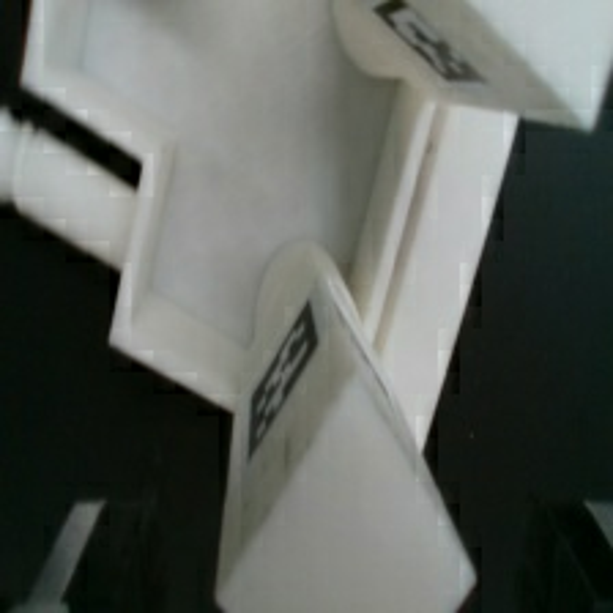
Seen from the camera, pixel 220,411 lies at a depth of 15.8cm.
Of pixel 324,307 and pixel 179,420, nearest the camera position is pixel 324,307.
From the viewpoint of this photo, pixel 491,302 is 16.6cm away.
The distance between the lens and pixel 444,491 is 17.6cm.
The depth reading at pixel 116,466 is 15.6cm.
